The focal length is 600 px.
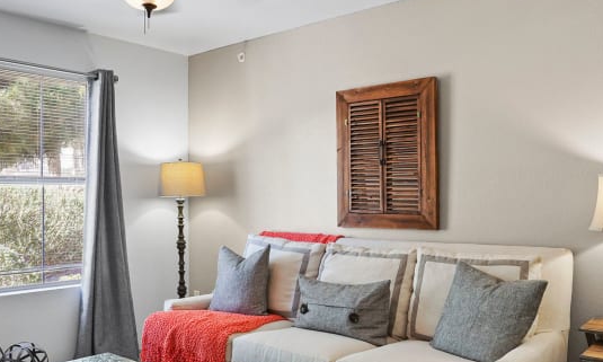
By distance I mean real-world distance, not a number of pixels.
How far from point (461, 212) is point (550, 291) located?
2.49 feet

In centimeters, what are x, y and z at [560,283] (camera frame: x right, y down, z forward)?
(131, 52, 309)

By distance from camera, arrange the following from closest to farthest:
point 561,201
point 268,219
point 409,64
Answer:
point 561,201 < point 409,64 < point 268,219

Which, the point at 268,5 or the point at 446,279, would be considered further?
the point at 268,5

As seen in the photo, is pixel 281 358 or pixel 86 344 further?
pixel 86 344

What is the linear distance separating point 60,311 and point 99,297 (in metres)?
0.30

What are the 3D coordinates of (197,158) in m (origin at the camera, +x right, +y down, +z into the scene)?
(-0.90, -0.19, 5.18)

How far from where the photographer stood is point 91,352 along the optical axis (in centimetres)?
429

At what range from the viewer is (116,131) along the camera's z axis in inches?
183

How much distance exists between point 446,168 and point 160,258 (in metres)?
2.49

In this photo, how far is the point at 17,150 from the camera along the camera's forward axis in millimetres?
4121

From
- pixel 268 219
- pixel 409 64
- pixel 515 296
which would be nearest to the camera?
pixel 515 296

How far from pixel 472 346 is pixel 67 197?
3.08 meters

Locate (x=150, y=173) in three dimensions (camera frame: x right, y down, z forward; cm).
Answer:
(-124, -6, 489)

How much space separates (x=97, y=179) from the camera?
435cm

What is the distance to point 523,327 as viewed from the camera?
272 centimetres

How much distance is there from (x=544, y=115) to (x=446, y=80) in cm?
63

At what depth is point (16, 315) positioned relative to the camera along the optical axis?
13.2 feet

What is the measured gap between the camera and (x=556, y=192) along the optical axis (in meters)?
3.33

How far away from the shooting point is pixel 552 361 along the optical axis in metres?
2.76

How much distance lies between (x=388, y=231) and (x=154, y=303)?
6.94 feet

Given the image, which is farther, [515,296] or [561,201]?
[561,201]

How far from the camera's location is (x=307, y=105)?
14.5ft
